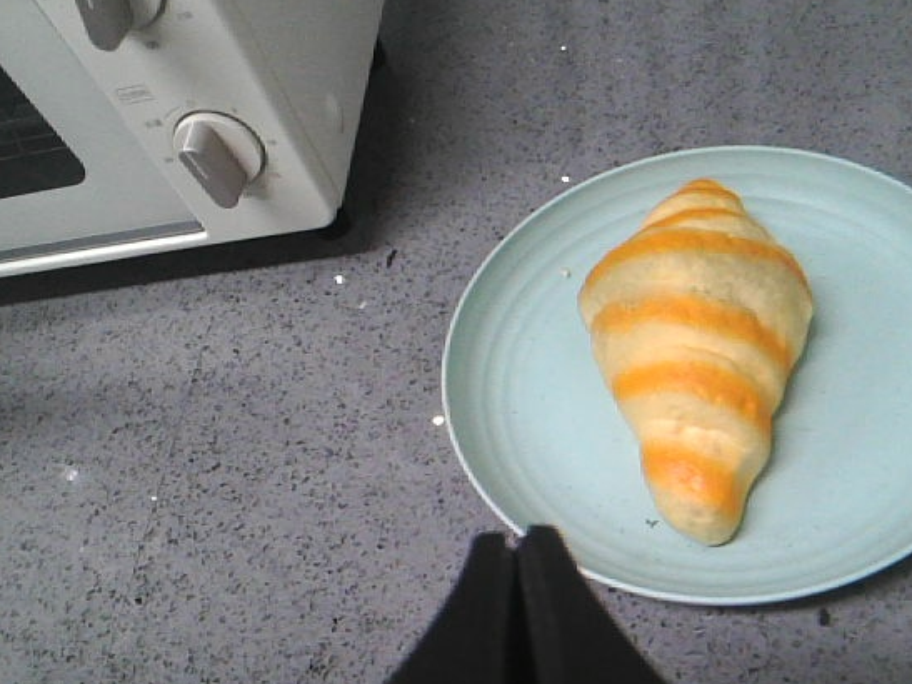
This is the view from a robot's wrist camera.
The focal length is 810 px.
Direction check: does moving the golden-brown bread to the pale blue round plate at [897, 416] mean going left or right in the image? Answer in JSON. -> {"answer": "right"}
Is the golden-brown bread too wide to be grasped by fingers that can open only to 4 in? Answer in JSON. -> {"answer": false}
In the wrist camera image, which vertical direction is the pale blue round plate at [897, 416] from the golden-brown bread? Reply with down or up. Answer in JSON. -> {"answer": "down"}
